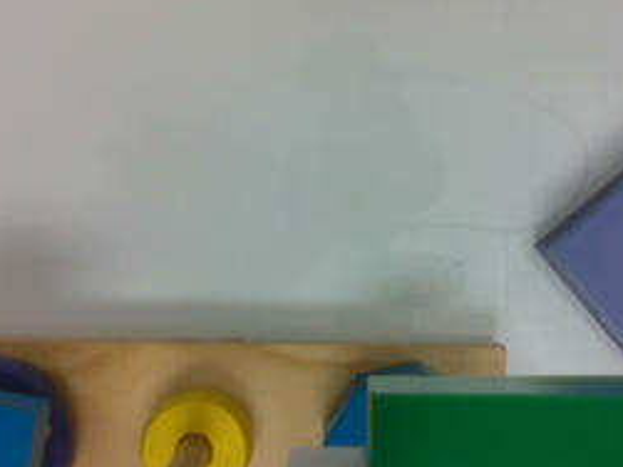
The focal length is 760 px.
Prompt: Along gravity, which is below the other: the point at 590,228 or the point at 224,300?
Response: The point at 224,300.

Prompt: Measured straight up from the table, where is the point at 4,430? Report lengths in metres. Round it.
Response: 0.08 m.

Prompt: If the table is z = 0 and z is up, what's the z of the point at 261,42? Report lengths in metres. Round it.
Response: 0.00 m.

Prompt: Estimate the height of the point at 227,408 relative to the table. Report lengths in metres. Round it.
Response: 0.03 m.

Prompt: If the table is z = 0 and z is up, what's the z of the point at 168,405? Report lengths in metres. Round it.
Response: 0.03 m.

